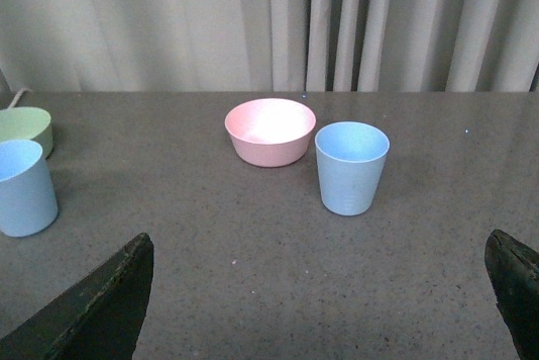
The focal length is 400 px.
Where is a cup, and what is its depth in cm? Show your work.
Location: (350, 148)
Opposite edges: (352, 121), (352, 214)
Apparent size = 214 − 121 = 93 px
True size ≈ 10.4 cm
Distance = focal length × true size / apparent size = 400 × 10.4 / 93 = 44.7 cm
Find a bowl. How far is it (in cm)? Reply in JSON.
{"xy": [270, 129], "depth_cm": 59.2}
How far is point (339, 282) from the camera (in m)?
0.370
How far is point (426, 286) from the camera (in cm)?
36.5
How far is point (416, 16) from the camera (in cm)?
65.2
